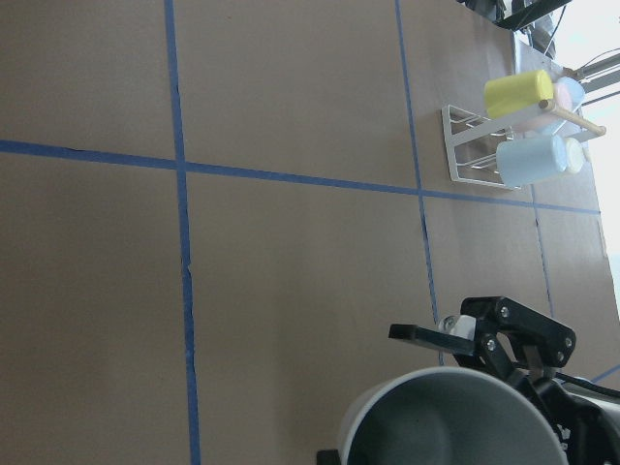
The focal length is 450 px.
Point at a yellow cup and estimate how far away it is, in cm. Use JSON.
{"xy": [509, 94], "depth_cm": 69.8}
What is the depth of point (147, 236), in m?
0.422
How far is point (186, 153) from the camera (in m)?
0.461
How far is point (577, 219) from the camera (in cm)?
110.6
